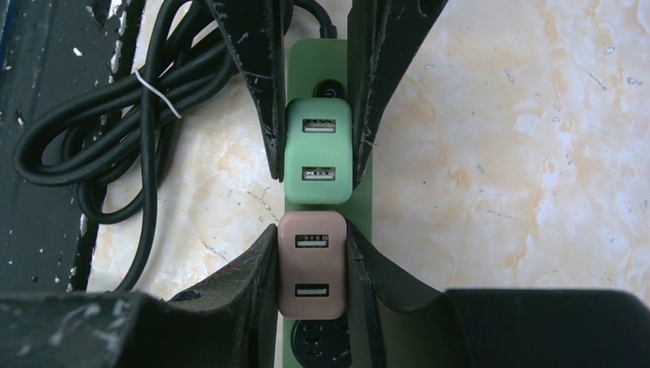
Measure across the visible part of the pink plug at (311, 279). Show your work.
True size ~ 3.9 cm
Opposite edges: (311, 211), (311, 319)
Apparent size = 319 - 211 = 108 px
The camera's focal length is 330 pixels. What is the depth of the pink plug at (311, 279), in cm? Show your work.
Distance from the camera = focal length * true size / apparent size = 330 * 3.9 / 108 = 11.9 cm
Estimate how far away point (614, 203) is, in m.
0.207
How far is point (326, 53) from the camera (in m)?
0.173
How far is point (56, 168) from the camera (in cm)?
16.9
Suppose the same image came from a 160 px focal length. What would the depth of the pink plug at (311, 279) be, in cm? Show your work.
Distance from the camera = focal length * true size / apparent size = 160 * 3.9 / 108 = 5.8 cm
